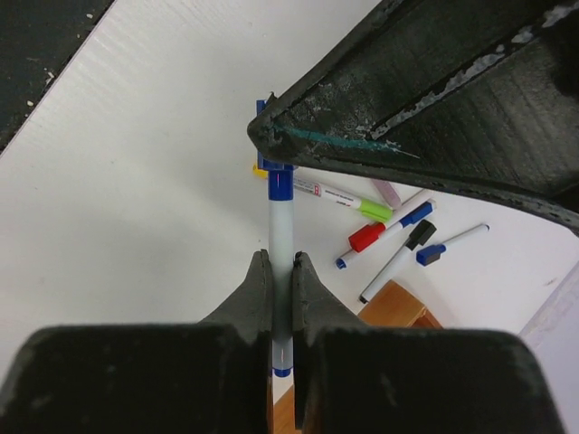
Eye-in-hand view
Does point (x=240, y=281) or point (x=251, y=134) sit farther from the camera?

It would be point (x=240, y=281).

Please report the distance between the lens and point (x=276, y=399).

Its depth is about 0.064 m.

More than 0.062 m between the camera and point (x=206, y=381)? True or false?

False.

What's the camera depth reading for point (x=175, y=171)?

Its depth is about 0.223 m.

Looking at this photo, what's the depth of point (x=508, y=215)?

Its depth is about 0.424 m.

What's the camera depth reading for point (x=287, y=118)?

Approximately 0.102 m.

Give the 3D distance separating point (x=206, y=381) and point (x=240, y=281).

Just about 0.252 m.

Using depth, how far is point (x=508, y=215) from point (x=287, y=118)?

About 0.419 m, straight-line.

